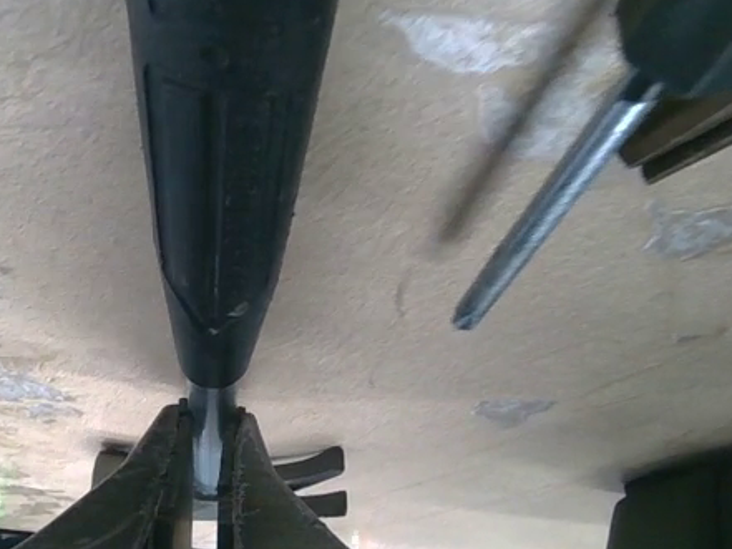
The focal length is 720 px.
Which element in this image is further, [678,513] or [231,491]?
[678,513]

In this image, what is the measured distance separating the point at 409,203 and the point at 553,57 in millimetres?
28

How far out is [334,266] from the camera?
11.1 cm

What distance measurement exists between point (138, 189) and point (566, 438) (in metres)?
0.13

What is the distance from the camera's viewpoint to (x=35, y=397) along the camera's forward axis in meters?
0.15

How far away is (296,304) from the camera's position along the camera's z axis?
0.12 metres

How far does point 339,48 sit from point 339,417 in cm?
10.6

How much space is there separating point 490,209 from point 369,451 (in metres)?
0.10

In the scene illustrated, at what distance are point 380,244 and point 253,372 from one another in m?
0.05

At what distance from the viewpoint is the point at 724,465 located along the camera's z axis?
0.612ft

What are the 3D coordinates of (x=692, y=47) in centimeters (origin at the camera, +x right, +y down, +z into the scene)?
(2.6, -1.8, 6.4)

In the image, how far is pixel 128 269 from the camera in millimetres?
109

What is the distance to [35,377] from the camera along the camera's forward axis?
0.464ft

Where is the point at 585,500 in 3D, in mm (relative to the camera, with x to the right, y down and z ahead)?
(66, 69, 228)

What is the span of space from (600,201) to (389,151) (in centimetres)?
3.1

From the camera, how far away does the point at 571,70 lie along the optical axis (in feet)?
0.27

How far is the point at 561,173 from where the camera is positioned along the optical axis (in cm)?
8.6

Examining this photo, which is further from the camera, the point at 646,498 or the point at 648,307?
the point at 646,498

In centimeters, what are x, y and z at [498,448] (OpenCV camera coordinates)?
(3.3, 4.4, 18.6)

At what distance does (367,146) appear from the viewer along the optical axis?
89 millimetres

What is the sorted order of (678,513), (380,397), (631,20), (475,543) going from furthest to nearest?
(475,543), (678,513), (380,397), (631,20)

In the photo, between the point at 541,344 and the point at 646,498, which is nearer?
the point at 541,344

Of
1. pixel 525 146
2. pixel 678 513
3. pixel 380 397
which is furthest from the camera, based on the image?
pixel 678 513
